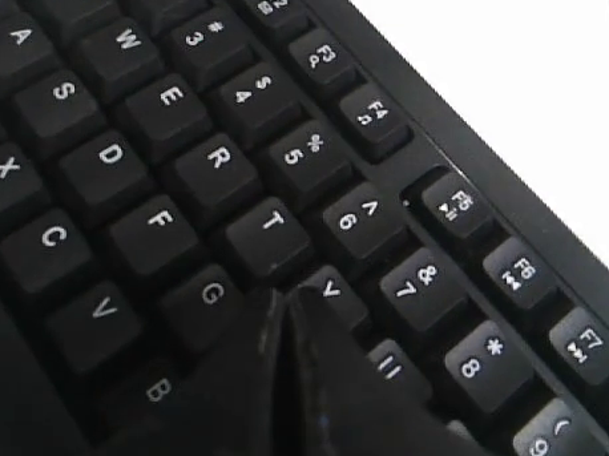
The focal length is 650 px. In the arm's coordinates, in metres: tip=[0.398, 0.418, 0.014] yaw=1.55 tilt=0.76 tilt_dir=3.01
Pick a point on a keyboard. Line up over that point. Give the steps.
Keyboard: at (130, 120)
Where the gripper would land: (280, 374)
Offset right in the picture ≈ -0.033 m
Offset up in the picture ≈ 0.053 m
Picture right, in the arm's axes = (cos(yaw), sin(yaw)) = (cos(1.55), sin(1.55)) = (0.021, 1.000)
Picture up, in the arm's axes = (-sin(yaw), cos(yaw)) = (-1.000, 0.021)
Move = offset right * picture right + offset up * picture up = -0.033 * (0.021, 1.000) + 0.053 * (-1.000, 0.021) = (-0.054, -0.032) m
Goal = tip + move = (0.398, 0.418) + (-0.054, -0.032) = (0.344, 0.386) m
Distance to move = sqrt((-0.054)^2 + (-0.032)^2) = 0.063 m
Lined up before the move (within 0.02 m)? 0.063 >= 0.02, so no
